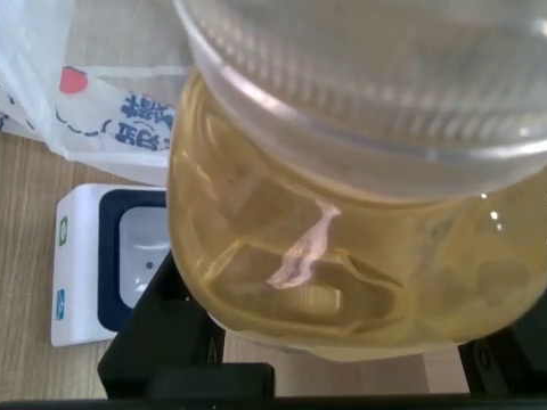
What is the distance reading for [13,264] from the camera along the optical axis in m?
0.25

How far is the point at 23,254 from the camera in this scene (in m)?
0.25

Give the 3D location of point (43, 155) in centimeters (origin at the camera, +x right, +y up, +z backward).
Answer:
(-16.4, 3.6, -27.5)

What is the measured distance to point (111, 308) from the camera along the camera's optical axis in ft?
0.71

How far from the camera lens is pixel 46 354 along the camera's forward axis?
0.799 feet

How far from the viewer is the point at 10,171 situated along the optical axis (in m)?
0.26

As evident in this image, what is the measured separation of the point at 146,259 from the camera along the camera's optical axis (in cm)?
23.0

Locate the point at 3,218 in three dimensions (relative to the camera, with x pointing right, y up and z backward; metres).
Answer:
(-0.175, -0.009, -0.252)

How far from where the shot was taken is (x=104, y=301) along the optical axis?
0.21m

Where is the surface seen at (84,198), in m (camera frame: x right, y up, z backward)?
(-0.115, 0.004, -0.234)

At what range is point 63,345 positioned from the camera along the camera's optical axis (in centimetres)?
22.5

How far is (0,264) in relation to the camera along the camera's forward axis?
24.4 centimetres
